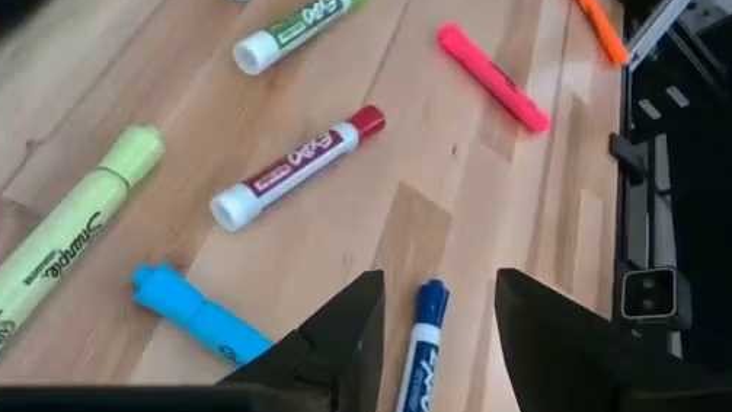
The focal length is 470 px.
[request] Which is further into the scene, point x=552, y=184 or point x=675, y=192?
[reply] point x=675, y=192
[request] distance camera point x=63, y=354
[metres]
[reply] 0.187
[request] Distance of point x=229, y=41 from the lens (metres)?
[reply] 0.267
